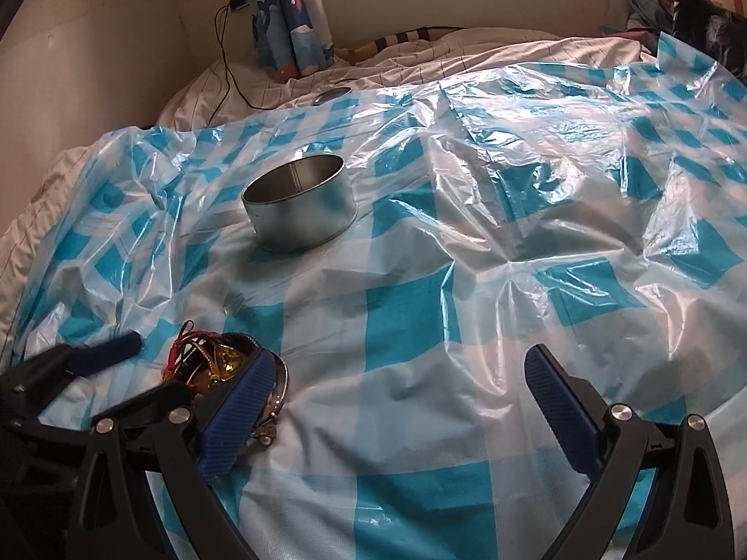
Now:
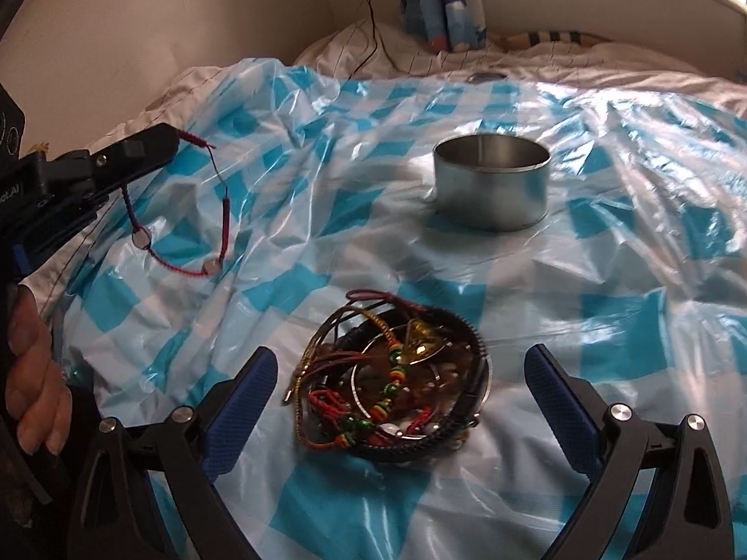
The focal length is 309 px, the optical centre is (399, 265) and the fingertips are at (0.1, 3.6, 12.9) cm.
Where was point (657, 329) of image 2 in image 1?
[438, 306]
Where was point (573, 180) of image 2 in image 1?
[386, 179]
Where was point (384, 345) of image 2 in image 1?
[206, 372]
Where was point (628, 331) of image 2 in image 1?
[412, 314]
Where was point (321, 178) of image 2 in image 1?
[175, 236]
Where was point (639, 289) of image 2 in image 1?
[427, 270]
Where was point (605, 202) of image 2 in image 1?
[408, 192]
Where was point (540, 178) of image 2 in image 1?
[336, 190]
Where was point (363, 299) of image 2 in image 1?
[187, 340]
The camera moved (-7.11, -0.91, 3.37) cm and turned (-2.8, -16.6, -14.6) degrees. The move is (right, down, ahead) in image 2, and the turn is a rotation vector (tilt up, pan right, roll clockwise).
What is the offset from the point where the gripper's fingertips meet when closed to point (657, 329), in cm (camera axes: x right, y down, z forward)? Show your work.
Match in image 1: (438, 306)
Lens distortion: too large to triangulate
Depth ≈ 11.3 cm
Right of the camera ≈ 13.1 cm
Down from the camera ≈ 3.2 cm
From the fingertips = (right, down, depth) − fingertips = (13.1, 3.2, 11.3) − (0.1, 3.6, 12.9) = (13.0, -0.4, -1.6) cm
Is that point where the fingertips would close? no
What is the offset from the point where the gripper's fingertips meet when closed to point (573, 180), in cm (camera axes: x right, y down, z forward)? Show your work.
Match in image 1: (386, 179)
Lens distortion: too large to triangulate
Depth ≈ 25.1 cm
Right of the camera ≈ 16.5 cm
Down from the camera ≈ -8.1 cm
From the fingertips = (right, down, depth) − fingertips = (16.5, -8.1, 25.1) − (0.1, 3.6, 12.9) = (16.4, -11.7, 12.2) cm
Is that point where the fingertips would close? no
